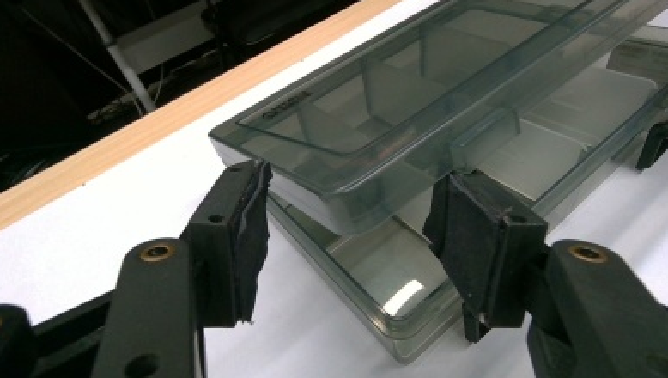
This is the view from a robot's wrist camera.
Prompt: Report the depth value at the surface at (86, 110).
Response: The distance from the camera to the surface at (86, 110) is 1649 millimeters.

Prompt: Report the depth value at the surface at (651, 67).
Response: The distance from the camera to the surface at (651, 67) is 189 millimeters.

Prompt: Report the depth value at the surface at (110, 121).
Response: The distance from the camera to the surface at (110, 121) is 1696 millimeters.

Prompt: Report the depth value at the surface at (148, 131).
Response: The distance from the camera to the surface at (148, 131) is 341 millimeters.

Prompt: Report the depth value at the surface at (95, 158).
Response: The distance from the camera to the surface at (95, 158) is 326 millimeters.

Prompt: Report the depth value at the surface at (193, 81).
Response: The distance from the camera to the surface at (193, 81) is 1829 millimeters.

